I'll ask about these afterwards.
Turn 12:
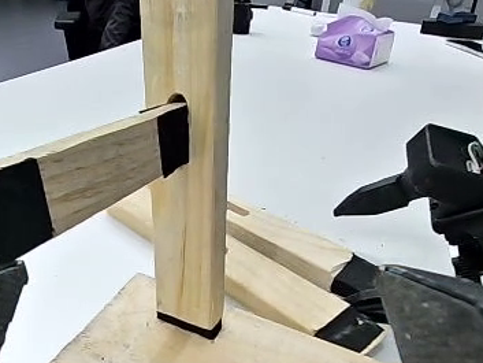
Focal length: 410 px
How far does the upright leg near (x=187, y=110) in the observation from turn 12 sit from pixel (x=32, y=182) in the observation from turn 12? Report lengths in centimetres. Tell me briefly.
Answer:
approx 8 cm
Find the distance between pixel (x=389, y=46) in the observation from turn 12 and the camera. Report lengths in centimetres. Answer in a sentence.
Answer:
It's 89 cm away.
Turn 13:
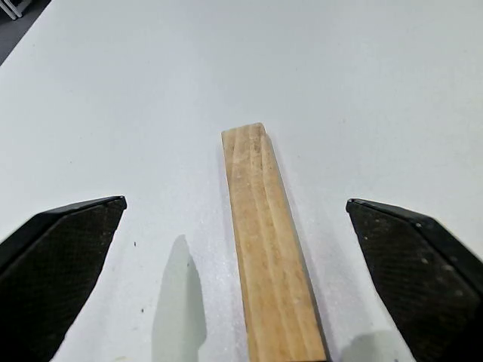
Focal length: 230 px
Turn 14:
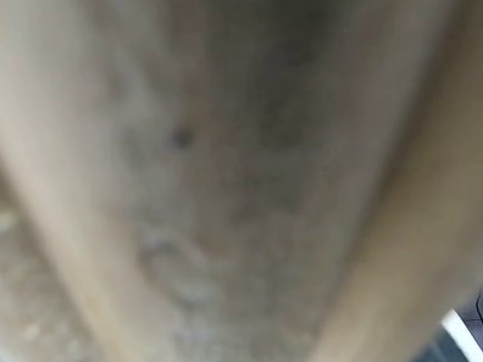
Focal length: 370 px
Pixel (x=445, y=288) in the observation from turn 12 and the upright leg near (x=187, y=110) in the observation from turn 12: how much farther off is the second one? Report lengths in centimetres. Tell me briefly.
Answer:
Looks like 11 cm.
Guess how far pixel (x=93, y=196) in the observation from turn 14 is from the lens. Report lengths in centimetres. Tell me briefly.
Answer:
Close to 4 cm.
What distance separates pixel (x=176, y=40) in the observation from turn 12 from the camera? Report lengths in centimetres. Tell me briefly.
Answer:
Around 17 cm.
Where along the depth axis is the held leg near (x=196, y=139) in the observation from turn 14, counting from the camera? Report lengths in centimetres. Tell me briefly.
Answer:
4 cm or so.
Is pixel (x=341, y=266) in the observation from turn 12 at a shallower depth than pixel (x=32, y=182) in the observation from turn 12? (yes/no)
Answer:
No.
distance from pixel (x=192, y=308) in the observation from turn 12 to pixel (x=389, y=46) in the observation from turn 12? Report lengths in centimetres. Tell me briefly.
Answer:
81 cm
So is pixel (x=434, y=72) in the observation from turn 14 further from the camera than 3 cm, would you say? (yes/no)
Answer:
Yes.
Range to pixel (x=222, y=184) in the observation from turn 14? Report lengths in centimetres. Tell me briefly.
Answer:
Maybe 4 cm.
